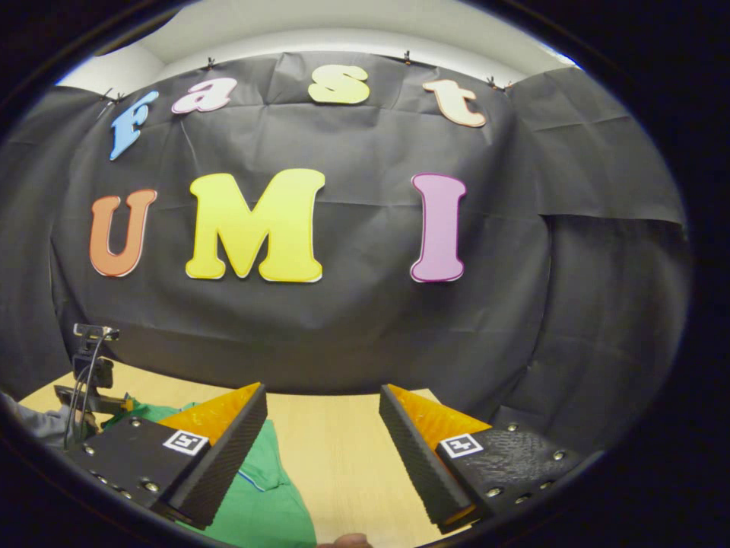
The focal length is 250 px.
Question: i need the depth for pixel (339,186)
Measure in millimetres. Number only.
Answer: 575

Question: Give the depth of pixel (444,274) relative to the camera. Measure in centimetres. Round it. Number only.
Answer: 62

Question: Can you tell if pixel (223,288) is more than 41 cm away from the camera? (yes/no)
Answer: Yes.

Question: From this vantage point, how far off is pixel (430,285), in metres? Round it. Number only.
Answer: 0.62

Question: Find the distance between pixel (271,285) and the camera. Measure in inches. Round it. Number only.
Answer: 22

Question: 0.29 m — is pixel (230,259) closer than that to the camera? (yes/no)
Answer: No.

